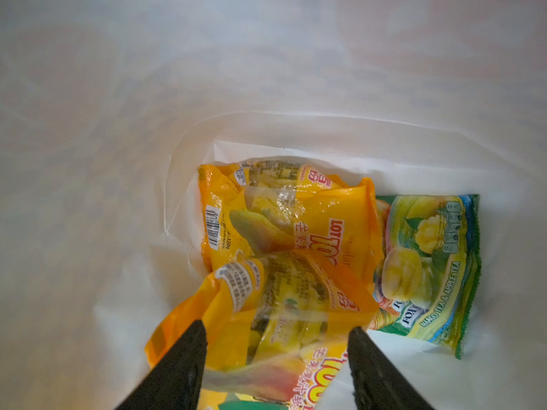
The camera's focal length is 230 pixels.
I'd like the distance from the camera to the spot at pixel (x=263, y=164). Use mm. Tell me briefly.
The camera sees the spot at pixel (x=263, y=164) at a depth of 210mm.
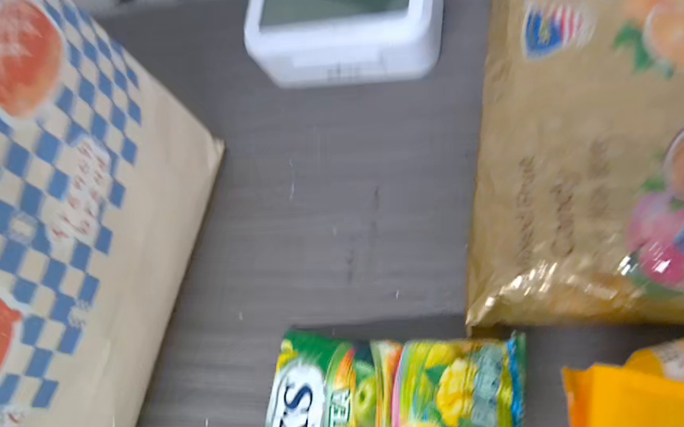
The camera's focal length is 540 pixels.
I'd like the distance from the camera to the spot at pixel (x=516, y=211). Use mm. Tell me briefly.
The camera sees the spot at pixel (x=516, y=211) at a depth of 270mm.
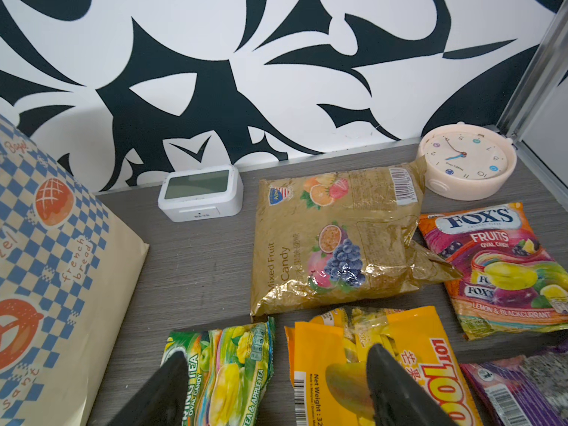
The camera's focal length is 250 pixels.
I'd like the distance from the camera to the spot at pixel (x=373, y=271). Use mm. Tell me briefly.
The camera sees the spot at pixel (x=373, y=271) at a depth of 274mm.
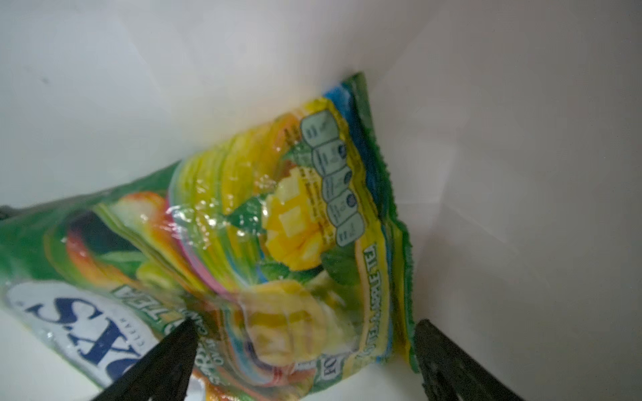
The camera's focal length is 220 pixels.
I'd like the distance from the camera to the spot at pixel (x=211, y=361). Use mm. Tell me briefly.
The camera sees the spot at pixel (x=211, y=361) at a depth of 101mm.
